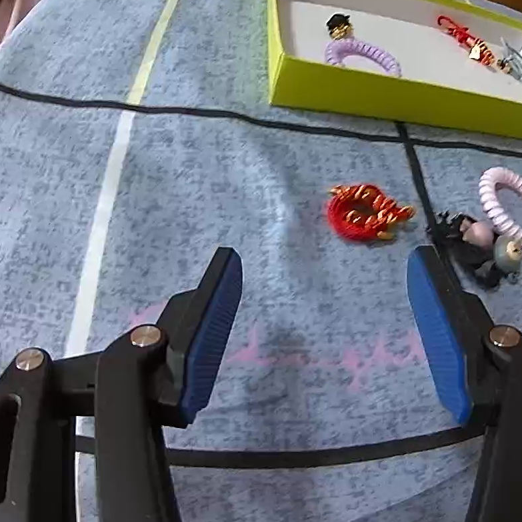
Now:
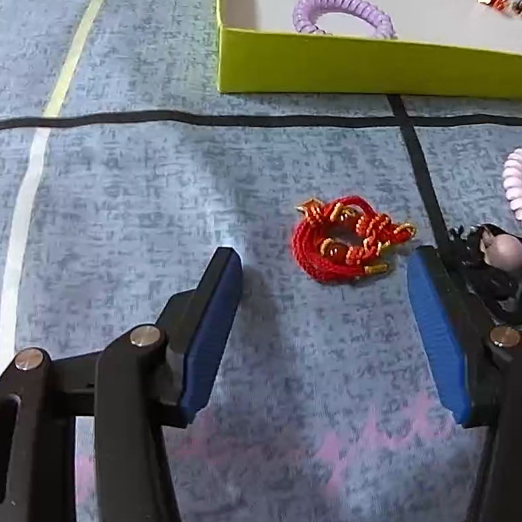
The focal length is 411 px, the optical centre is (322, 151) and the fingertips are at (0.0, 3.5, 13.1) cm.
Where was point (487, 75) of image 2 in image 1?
[472, 113]
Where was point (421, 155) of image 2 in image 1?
[418, 166]
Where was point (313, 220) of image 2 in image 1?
[343, 196]
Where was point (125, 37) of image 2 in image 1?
[191, 53]
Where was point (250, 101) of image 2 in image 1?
[293, 114]
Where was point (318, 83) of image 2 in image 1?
[345, 106]
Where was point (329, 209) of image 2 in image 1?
[354, 189]
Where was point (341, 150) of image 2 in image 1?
[361, 155]
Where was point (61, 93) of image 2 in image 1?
[141, 87]
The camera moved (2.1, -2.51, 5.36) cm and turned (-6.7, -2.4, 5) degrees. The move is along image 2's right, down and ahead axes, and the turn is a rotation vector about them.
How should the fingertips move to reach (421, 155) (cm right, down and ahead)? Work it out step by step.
Match in image 1: (418, 166)
Lens distortion: small
Without the rotation = (418, 166) rotated by (6.7, 2.4, -5) degrees = (436, 108)
Shift in y = 108 - 155 = -47 px
Pixels from centre = 108 - 151 = -43 px
Depth = (focal length * move down - pixels from centre * move ahead) / shift = (411 * (-2.51) - (-43) * 5.36) / (-47) = (-1031.61 - (-230.48)) / (-47) = -801.13 / (-47) = 17.0 cm
Right of the camera = (x - centre x) * depth / focal length = (421 - 322) * 17.0 / 411 = 4.1 cm
Down from the camera = (y - centre y) * depth / focal length = (155 - 151) * 17.0 / 411 = 0.2 cm
Offset = (right, down, depth) - fingertips = (4.1, 0.2, 17.0) - (0.0, 3.5, 13.1) = (4.1, -3.3, 3.9) cm
Between the fingers? no
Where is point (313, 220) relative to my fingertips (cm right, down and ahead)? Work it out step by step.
Match in image 1: (343, 196)
Lens distortion: small
Without the rotation = (343, 196) rotated by (6.7, 2.4, -5) degrees = (362, 145)
Shift in y = 145 - 220 = -75 px
Pixels from centre = 145 - 151 = -6 px
Depth = (focal length * move down - pixels from centre * move ahead) / shift = (411 * (-2.51) - (-6) * 5.36) / (-75) = (-1031.61 - (-32.16)) / (-75) = -999.45 / (-75) = 13.3 cm
Right of the camera = (x - centre x) * depth / focal length = (313 - 322) * 13.3 / 411 = -0.3 cm
Down from the camera = (y - centre y) * depth / focal length = (220 - 151) * 13.3 / 411 = 2.2 cm
Offset = (right, down, depth) - fingertips = (-0.3, 2.2, 13.3) - (0.0, 3.5, 13.1) = (-0.3, -1.3, 0.2) cm
Between the fingers? maybe
